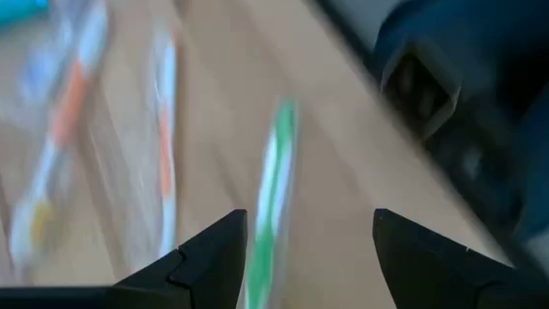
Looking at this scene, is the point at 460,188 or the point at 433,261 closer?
the point at 433,261

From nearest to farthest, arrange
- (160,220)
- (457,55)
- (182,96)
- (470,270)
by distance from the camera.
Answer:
(470,270), (457,55), (160,220), (182,96)

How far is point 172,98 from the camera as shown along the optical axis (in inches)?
8.07

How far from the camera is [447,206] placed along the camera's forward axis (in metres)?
0.176

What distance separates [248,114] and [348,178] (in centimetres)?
7.4

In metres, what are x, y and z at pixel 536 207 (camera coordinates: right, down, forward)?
(0.137, 0.028, 0.161)

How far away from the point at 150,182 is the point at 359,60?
6.22 inches

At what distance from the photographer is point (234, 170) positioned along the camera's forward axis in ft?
0.611

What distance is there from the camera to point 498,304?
0.052m

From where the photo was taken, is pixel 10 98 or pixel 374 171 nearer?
pixel 374 171

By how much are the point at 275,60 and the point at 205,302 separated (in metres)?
0.182

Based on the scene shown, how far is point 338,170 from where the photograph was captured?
18.6 centimetres

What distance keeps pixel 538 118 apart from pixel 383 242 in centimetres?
13.1

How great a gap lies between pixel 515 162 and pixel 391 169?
5.9 cm

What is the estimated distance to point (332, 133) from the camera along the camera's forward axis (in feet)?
0.643

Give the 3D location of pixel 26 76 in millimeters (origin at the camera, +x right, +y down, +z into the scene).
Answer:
(-167, -52, 216)

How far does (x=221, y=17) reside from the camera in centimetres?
23.8

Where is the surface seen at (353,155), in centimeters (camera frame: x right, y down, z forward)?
(4.8, 0.1, 18.9)

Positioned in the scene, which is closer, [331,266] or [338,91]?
[331,266]

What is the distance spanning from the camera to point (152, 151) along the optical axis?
192 mm

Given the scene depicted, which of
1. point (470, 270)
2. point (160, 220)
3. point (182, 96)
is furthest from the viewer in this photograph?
point (182, 96)

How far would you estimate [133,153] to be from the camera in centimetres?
19.1

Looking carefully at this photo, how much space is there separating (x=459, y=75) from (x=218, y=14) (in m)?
0.171
